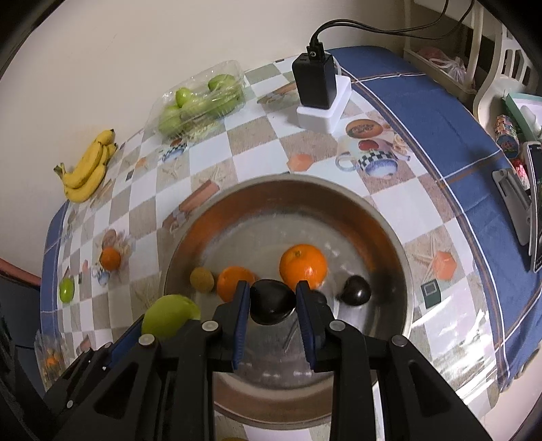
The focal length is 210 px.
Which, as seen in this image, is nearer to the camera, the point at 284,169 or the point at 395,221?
the point at 395,221

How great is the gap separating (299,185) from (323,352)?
155 millimetres

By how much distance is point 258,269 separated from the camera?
0.666 ft

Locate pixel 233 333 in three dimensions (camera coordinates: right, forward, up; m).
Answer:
(-0.015, 0.074, -0.045)

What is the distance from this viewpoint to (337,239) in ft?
0.63

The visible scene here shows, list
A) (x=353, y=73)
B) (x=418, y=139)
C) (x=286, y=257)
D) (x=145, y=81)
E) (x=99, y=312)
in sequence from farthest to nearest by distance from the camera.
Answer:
(x=145, y=81) > (x=353, y=73) > (x=99, y=312) > (x=418, y=139) > (x=286, y=257)

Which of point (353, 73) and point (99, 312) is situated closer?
point (99, 312)

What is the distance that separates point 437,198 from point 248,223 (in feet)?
0.71

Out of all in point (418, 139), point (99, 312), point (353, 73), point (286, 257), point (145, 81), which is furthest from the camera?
point (145, 81)

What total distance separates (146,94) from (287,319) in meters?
0.52

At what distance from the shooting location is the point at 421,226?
174mm

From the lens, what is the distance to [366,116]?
248 mm

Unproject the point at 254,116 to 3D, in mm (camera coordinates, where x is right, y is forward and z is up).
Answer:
(-26, 300, 165)

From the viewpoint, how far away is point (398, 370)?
1.86 inches

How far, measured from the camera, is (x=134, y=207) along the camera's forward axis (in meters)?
0.29

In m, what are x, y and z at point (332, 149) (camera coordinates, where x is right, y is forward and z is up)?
(0.075, 0.238, 0.087)

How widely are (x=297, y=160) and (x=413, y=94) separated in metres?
0.26

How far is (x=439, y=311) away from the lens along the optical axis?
0.14m

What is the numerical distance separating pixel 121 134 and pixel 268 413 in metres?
0.62

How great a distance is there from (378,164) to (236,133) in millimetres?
203

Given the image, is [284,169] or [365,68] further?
[365,68]

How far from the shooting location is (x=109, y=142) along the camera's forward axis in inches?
15.59

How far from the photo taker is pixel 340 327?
7.4cm
